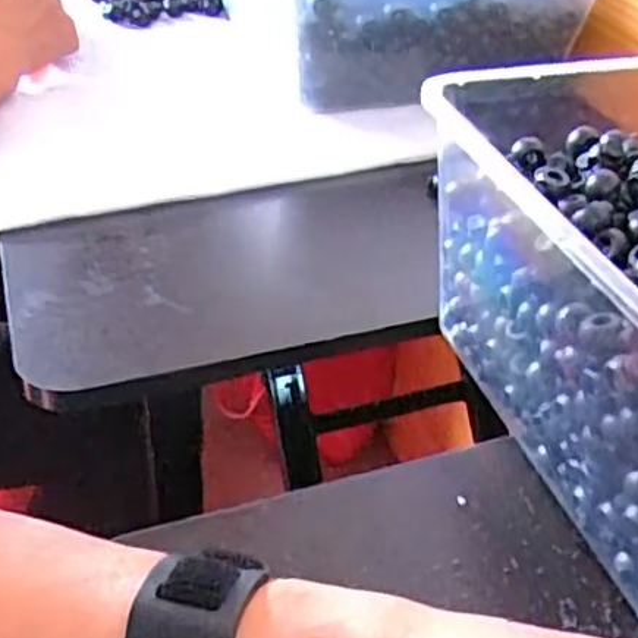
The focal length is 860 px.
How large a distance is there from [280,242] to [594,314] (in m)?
0.289

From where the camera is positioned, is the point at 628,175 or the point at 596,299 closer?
the point at 596,299

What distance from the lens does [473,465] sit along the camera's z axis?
0.417 metres

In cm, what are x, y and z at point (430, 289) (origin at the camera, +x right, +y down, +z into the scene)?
(6.6, -1.7, 50.4)

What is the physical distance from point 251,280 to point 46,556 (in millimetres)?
269

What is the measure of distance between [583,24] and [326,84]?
0.241 metres

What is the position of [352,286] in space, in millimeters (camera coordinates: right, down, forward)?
(22, -21, 545)

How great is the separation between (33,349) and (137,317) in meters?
0.060

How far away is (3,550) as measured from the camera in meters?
0.302

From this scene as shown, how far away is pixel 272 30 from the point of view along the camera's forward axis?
2.564ft

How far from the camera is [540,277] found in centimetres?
37.4

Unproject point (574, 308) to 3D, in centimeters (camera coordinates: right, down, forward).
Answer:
(10.5, -0.4, 34.9)

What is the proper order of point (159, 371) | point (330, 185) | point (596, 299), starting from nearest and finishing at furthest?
point (596, 299), point (159, 371), point (330, 185)

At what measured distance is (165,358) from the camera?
1.551ft

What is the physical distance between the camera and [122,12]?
2.713 feet

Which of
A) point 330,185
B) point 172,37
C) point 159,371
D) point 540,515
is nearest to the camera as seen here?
point 540,515

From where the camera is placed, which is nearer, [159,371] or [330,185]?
[159,371]

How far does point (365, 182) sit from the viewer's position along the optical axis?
64.2cm

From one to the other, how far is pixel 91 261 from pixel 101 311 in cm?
4.4

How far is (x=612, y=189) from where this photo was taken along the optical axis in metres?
0.408

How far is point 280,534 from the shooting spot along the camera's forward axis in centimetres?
38.4

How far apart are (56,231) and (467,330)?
0.878 ft

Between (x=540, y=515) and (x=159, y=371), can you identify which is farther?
(x=159, y=371)
